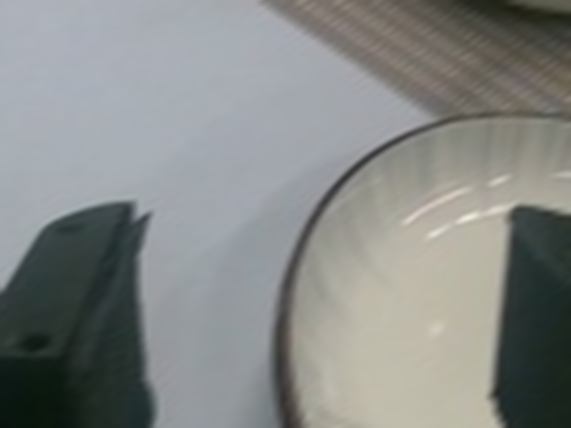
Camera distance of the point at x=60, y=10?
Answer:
322 mm
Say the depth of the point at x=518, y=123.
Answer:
275 mm
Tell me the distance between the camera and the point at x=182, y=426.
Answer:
229 mm
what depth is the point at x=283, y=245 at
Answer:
275 mm
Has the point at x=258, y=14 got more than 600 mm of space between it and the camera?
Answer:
no
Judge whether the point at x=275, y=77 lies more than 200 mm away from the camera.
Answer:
yes
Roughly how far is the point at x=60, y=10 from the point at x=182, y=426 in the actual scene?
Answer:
165 mm
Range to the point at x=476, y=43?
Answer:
361 mm
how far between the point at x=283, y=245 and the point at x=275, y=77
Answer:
75 mm
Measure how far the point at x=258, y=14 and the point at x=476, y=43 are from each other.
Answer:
86 mm
